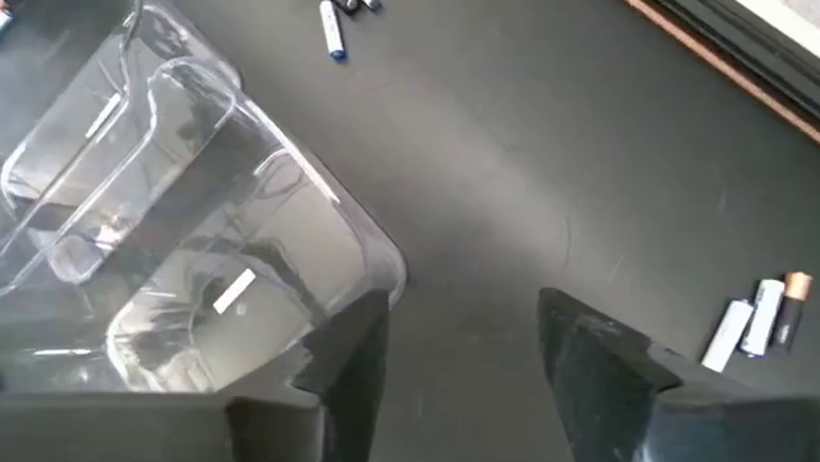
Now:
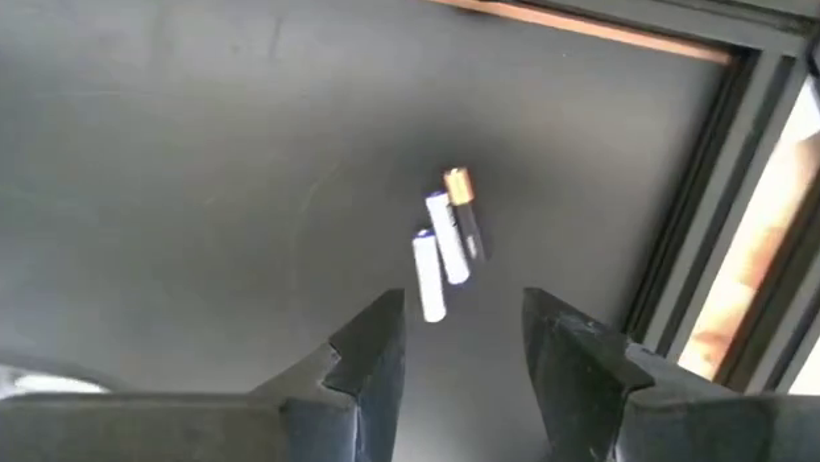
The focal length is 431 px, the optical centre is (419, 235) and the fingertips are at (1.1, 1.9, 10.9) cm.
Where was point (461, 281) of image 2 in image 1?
[754, 354]
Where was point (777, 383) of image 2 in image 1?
out of view
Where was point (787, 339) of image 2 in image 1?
out of view
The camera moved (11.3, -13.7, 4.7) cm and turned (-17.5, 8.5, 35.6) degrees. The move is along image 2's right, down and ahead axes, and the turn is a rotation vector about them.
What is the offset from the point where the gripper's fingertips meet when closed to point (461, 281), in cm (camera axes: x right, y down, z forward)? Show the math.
Match in image 1: (754, 354)
Lens distortion: small
Without the rotation = (754, 354) rotated by (17.5, -8.5, -35.6) degrees = (640, 40)
Shift in y = 40 - 281 = -241 px
Pixels from centre = 40 - 235 = -195 px
Depth = (focal length × move down - pixels from centre × move ahead) / shift = (431 × (-13.7) - (-195) × 4.7) / (-241) = (-5904.7 - (-916.5)) / (-241) = -4988.2 / (-241) = 20.7 cm
Right of the camera = (x - centre x) × depth / focal length = (461 - 419) × 20.7 / 431 = 2.0 cm
Down from the camera = (y - centre y) × depth / focal length = (281 - 235) × 20.7 / 431 = 2.2 cm
Offset = (right, down, depth) - fingertips = (2.0, 2.2, 20.7) - (1.1, 1.9, 10.9) = (0.9, 0.3, 9.8) cm
Between the fingers? no
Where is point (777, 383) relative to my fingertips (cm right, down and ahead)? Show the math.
Match in image 1: out of view, so can't triangulate
Depth by eye ≈ 19.9 cm
Right of the camera ≈ 16.7 cm
Down from the camera ≈ 6.9 cm
Offset = (right, down, depth) - fingertips = (16.7, 6.9, 19.9) - (1.1, 1.9, 10.9) = (15.6, 5.0, 9.0) cm
Between the fingers? no
